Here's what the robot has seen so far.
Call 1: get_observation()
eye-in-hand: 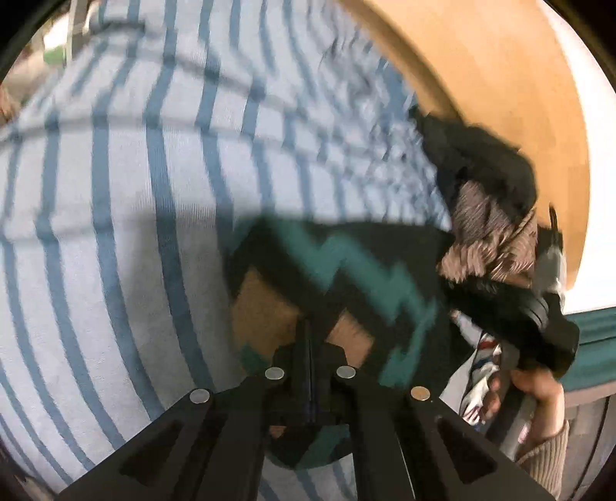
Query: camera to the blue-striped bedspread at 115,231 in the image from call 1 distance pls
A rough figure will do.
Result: 5 in
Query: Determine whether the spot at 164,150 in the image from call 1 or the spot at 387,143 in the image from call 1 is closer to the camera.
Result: The spot at 164,150 in the image from call 1
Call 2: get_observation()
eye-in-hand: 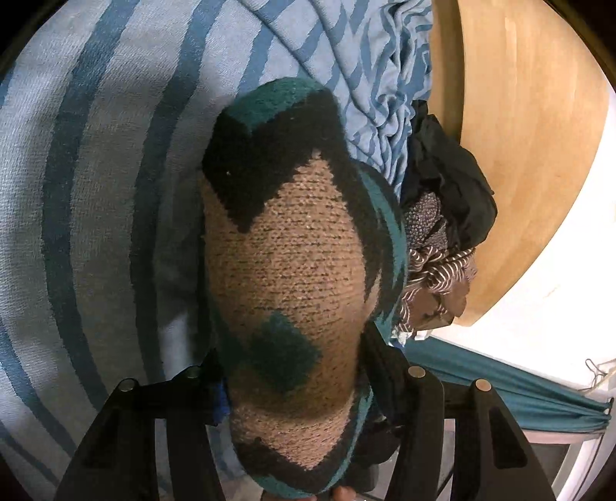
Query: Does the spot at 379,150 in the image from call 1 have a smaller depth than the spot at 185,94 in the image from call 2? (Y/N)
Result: N
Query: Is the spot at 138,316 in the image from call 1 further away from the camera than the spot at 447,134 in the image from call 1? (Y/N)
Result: N
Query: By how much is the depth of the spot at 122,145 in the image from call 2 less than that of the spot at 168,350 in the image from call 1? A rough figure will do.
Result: 3 in
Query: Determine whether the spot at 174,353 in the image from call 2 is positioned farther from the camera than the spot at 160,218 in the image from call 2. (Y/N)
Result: Y
